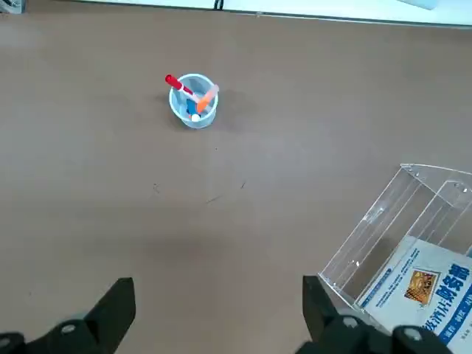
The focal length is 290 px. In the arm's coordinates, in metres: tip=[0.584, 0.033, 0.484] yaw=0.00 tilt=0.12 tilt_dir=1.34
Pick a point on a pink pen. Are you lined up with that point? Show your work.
Pink pen: at (171, 80)
Where the gripper would land: (228, 203)
Error right in the picture ≈ -0.096 m
Error up in the picture ≈ 0.228 m
Picture right, in the arm's axes = (cos(yaw), sin(yaw)) = (cos(0.00), sin(0.00)) = (1.000, 0.000)
Picture up, in the arm's axes = (-sin(yaw), cos(yaw)) = (0.000, 1.000)
Move = error right · picture right + error up · picture up = -0.096 · (1.000, 0.000) + 0.228 · (0.000, 1.000) = (-0.096, 0.228) m
New position = tip + move = (0.584, 0.033) + (-0.096, 0.228) = (0.488, 0.261) m
Distance to move = √((-0.096)² + 0.228²) = 0.247 m
Lined up (within 0.02 m)? 0.247 ≥ 0.02, so no
